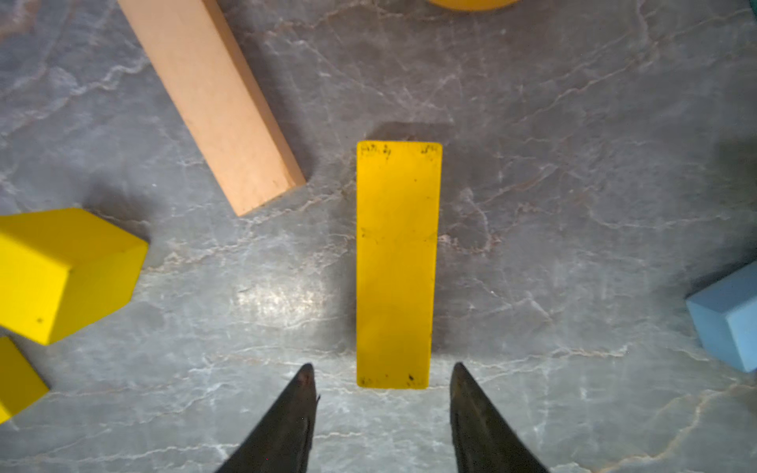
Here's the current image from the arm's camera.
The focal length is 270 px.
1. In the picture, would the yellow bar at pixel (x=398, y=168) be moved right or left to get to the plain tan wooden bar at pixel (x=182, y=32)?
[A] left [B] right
A
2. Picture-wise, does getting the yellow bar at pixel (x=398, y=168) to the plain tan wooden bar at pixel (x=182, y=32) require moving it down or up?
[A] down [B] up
B
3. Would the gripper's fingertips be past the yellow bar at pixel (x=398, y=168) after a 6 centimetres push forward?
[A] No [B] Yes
B
